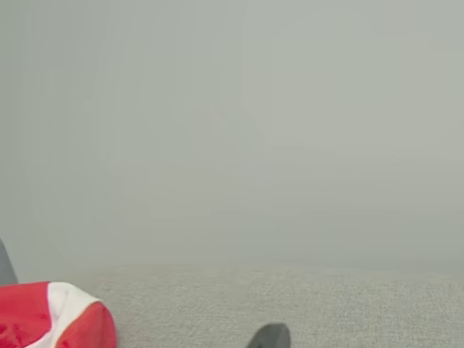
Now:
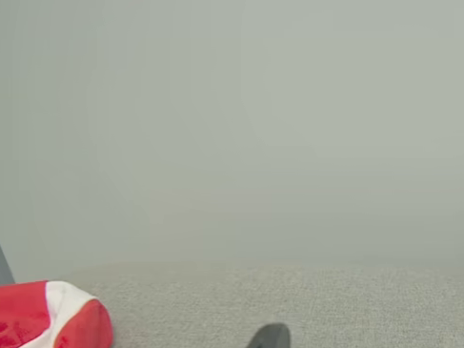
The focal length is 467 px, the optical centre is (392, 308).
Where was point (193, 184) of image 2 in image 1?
[201, 185]
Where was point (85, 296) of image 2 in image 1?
[88, 298]
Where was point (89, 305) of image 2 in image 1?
[92, 308]
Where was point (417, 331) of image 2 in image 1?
[433, 340]
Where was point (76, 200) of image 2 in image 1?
[82, 200]
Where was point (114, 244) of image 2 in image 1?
[119, 245]
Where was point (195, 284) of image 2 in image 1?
[202, 287]
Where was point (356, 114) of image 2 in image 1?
[368, 117]
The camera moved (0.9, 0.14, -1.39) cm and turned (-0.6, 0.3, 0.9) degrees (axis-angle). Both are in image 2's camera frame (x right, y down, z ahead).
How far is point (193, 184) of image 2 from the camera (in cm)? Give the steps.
Same point in image 1: (201, 185)
Lens distortion: small
With the camera's turn undone = (201, 185) rotated by (0.6, -0.3, -0.9) degrees = (196, 183)
Disparity in x = 196 - 193 = 3 px, too small to triangulate
Estimated depth ≈ 72.1 cm
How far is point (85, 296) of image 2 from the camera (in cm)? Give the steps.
Same point in image 1: (88, 298)
Lens distortion: too large to triangulate
Estimated depth ≈ 31.6 cm
